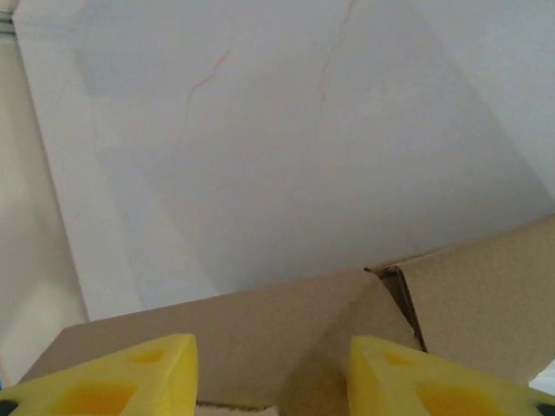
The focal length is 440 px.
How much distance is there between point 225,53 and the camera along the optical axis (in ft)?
1.223

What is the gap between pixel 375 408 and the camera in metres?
0.075

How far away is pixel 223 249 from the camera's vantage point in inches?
16.64

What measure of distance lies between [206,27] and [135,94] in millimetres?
141

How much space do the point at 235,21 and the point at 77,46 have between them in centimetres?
30.9

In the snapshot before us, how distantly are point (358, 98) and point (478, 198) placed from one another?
9.9cm

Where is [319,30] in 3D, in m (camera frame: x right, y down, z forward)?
(0.029, -0.124, 0.304)

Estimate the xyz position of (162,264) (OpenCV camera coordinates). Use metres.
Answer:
(-0.133, 0.065, 0.506)

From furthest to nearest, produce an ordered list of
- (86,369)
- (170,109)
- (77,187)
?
(77,187) → (170,109) → (86,369)

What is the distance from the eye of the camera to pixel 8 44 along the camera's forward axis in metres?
0.747

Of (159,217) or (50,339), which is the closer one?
(159,217)

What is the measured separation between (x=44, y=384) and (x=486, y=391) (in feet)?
0.226

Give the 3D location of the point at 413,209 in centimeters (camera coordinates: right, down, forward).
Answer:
(8.6, 0.1, 28.1)

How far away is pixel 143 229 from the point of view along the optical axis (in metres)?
0.523

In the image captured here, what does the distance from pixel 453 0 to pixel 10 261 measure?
2.344 ft

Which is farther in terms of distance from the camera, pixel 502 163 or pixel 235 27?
pixel 235 27

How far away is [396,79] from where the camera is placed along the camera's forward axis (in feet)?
0.894

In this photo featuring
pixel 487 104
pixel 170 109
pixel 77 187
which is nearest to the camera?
pixel 487 104

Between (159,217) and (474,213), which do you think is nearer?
(474,213)

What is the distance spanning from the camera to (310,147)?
0.328 meters

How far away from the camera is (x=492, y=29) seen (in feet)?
0.757

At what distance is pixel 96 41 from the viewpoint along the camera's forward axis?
52.3 centimetres

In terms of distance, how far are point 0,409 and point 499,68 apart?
0.253 metres
